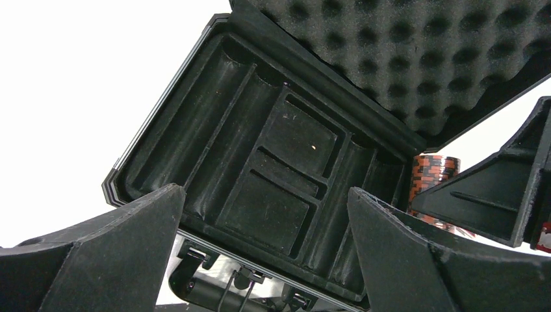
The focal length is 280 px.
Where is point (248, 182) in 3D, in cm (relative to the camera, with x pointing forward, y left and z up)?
(31.8, 2.9, -2.6)

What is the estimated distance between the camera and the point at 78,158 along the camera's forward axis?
0.26m

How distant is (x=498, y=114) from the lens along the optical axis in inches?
21.41

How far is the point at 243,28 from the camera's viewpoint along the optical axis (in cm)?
28.8

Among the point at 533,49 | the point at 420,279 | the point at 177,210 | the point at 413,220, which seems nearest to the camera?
the point at 420,279

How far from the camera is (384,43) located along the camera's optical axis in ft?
1.00

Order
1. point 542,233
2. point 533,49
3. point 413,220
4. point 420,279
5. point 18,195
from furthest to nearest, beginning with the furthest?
point 533,49 > point 18,195 > point 542,233 > point 413,220 > point 420,279

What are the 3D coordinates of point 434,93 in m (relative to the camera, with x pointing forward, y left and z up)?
(0.336, -0.194, 0.080)

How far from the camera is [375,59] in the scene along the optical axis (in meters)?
0.32

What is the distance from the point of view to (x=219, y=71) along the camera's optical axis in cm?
31.5

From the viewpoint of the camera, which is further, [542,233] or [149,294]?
[542,233]

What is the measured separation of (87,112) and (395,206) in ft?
1.22

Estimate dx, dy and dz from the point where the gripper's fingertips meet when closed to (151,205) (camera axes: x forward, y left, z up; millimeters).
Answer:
(-38, 44, -2)

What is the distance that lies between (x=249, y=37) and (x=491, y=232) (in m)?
0.27

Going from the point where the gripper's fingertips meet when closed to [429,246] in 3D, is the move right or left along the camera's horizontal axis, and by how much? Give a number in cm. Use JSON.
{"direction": "right", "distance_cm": 4.5}

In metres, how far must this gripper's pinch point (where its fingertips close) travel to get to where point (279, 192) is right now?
0.19

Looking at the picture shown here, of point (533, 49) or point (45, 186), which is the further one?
point (533, 49)

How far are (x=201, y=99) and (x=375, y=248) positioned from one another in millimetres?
247

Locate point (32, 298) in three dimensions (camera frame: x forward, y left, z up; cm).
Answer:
(6.0, 5.2, -3.0)

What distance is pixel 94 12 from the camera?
11.00 inches

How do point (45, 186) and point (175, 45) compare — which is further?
point (175, 45)

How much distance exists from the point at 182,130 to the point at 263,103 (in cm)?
10.0

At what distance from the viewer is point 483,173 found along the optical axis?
0.678 ft

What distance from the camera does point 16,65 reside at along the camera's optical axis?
0.821 feet

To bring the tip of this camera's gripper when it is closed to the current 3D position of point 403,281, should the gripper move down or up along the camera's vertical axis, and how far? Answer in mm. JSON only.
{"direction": "down", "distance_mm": 20}

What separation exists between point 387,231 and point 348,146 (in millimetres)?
292

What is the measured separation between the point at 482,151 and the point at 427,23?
343mm
